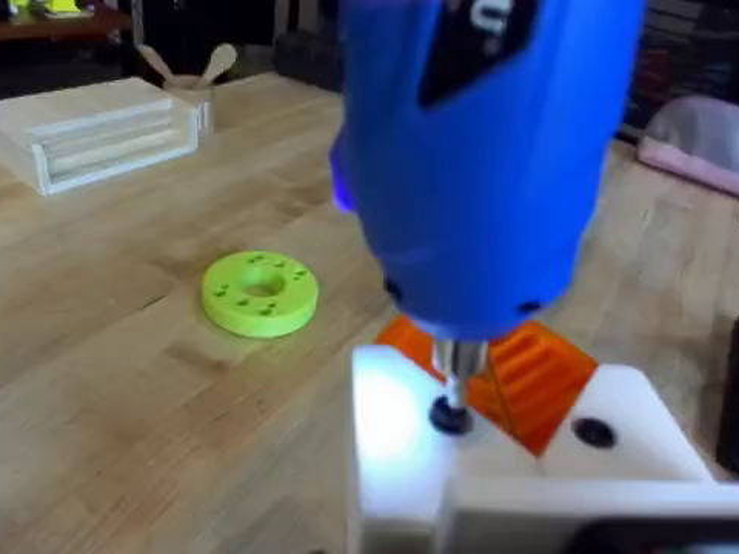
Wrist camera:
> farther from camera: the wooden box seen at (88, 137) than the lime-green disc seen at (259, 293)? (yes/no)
yes
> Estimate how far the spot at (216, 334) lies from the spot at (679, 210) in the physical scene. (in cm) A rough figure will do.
That's roughly 61 cm.
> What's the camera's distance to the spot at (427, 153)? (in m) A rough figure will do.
That's 0.09 m.
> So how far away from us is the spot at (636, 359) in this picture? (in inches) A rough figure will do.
The spot at (636, 359) sits about 19 in away.
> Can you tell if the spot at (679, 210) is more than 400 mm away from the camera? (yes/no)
yes
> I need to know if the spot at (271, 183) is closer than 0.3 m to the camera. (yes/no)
no
